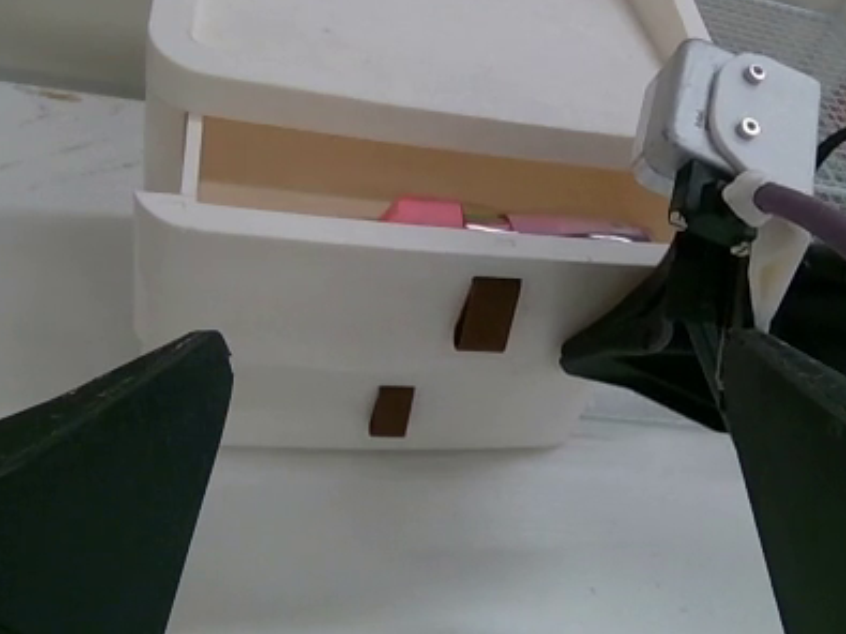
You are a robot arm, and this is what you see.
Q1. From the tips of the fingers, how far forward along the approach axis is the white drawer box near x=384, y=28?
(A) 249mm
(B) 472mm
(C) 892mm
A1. (A) 249mm

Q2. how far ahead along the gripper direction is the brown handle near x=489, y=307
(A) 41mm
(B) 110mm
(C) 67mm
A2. (B) 110mm

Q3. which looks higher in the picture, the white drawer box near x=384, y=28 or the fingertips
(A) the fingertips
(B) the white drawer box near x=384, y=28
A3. (B) the white drawer box near x=384, y=28

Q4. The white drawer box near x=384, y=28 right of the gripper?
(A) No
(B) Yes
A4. (A) No

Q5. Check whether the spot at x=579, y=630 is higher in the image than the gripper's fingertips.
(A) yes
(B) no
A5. (B) no

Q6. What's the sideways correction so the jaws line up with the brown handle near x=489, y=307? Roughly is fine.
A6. Right 1mm

